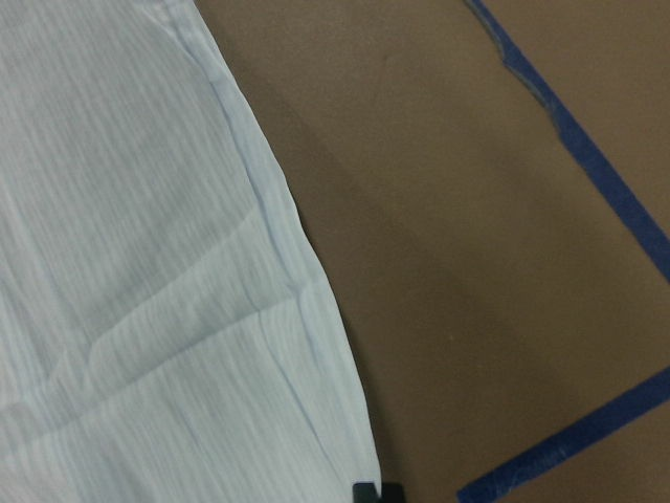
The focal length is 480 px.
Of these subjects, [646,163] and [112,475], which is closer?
[646,163]

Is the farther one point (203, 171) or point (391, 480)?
point (203, 171)

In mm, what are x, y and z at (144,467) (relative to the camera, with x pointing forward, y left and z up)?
(216, 86, -97)

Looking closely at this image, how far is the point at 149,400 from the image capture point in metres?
0.220

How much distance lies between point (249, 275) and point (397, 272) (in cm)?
6.6

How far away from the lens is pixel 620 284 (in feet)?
0.622

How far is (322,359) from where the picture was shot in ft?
0.676

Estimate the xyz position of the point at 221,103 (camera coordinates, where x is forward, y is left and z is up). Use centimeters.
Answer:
(23.1, 5.5, 7.0)

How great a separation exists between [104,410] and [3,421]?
0.051 metres

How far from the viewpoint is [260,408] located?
21.0 cm

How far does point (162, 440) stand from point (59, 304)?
3.31 inches

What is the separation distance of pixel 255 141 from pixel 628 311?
0.173 meters

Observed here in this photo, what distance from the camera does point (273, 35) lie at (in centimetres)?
23.2

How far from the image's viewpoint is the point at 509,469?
7.44 inches

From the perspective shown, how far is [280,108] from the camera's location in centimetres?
22.6

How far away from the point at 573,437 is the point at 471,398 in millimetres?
40

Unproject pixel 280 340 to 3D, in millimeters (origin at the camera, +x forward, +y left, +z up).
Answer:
(211, 25, -39)

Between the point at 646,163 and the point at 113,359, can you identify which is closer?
the point at 646,163

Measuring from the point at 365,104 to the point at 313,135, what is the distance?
0.090 feet

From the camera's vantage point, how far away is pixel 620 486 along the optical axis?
0.181m

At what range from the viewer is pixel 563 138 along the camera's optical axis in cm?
20.0
